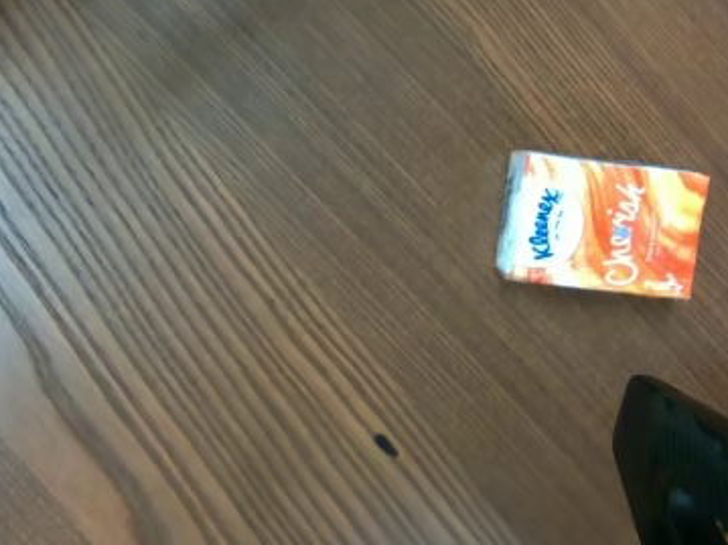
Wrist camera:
Sideways direction to move the gripper toward the orange pack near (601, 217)?
Options: right | left

right

Would the fingertips undershoot the orange pack if the gripper advanced 3 inches?
Options: No | Yes

Yes

